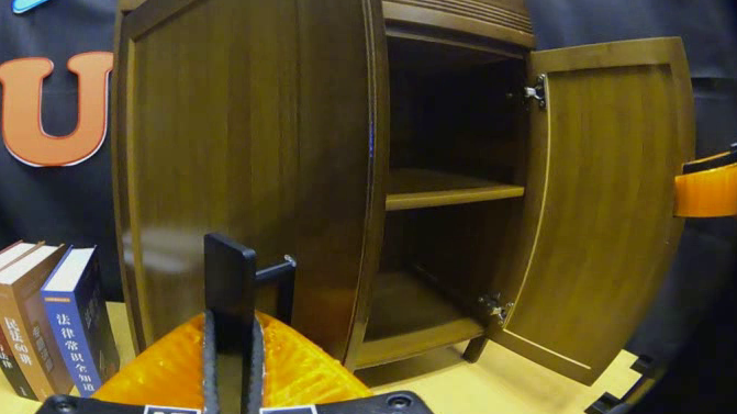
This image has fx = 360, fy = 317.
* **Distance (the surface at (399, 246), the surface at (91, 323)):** 0.665 m
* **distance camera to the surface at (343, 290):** 0.158 m
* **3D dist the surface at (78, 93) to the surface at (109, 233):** 0.383 m
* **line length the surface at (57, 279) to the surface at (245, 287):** 0.341 m
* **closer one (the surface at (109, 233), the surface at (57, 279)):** The surface at (57, 279)
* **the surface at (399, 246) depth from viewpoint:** 0.844 m
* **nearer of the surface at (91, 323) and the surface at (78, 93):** The surface at (91, 323)
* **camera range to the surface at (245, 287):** 0.118 m
